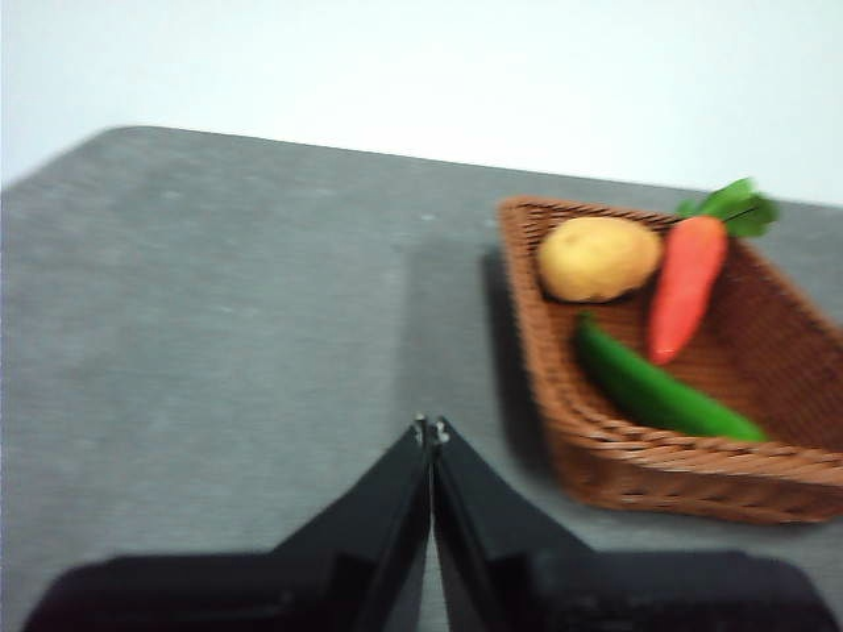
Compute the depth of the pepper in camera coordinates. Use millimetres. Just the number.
314
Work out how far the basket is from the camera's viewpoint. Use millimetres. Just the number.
235
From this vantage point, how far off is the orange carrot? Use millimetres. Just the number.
410
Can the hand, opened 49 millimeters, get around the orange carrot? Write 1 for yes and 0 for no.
1
